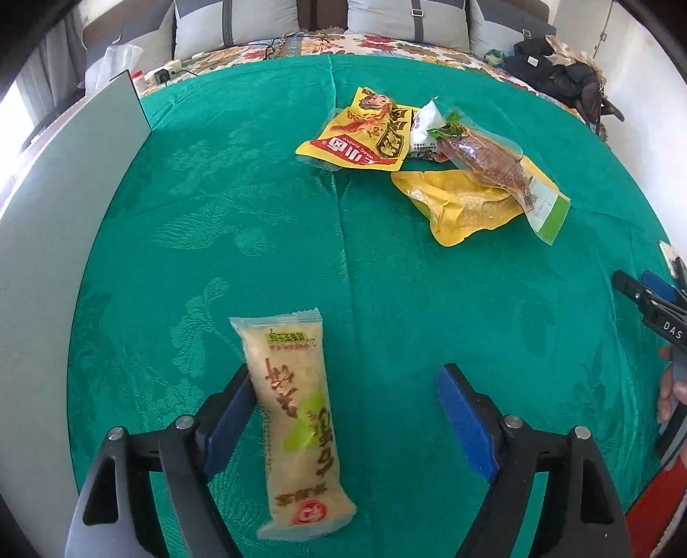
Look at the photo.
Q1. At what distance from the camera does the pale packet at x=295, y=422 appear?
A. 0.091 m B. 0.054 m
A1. A

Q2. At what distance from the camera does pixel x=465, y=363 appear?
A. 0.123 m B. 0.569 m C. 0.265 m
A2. A

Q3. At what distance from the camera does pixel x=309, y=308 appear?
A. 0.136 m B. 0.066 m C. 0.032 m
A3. A

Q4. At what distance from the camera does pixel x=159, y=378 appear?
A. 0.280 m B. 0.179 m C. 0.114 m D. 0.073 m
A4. C

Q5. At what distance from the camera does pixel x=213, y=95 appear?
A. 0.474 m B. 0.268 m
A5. B

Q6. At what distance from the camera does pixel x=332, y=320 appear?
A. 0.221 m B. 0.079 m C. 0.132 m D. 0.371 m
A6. C

